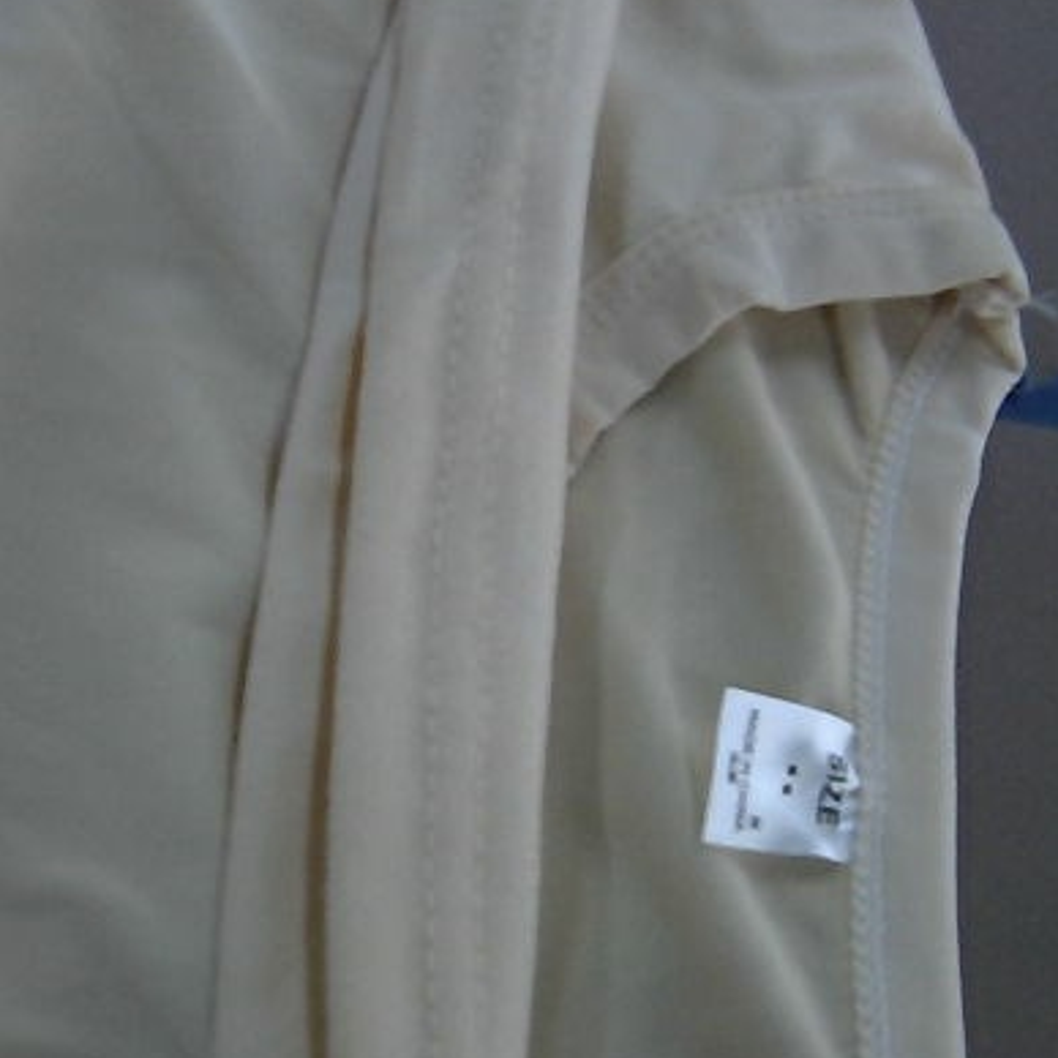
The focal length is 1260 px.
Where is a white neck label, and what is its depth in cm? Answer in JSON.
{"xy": [783, 794], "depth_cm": 17.1}
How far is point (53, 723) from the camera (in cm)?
14.9
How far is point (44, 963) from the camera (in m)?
0.142
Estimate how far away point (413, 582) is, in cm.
16.2
